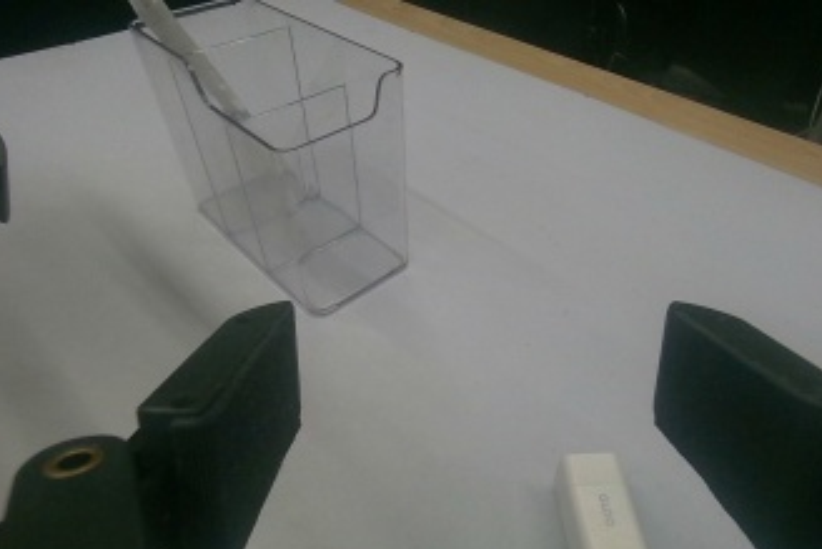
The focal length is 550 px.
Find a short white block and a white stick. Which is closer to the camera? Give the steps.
Short white block: pixel (610, 532), depth ≈ 16.2 cm
White stick: pixel (184, 48), depth ≈ 23.2 cm
Depths: 16.2 < 23.2
Closer: short white block
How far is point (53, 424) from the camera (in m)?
0.214
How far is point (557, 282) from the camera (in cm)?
27.2
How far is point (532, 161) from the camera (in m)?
0.353
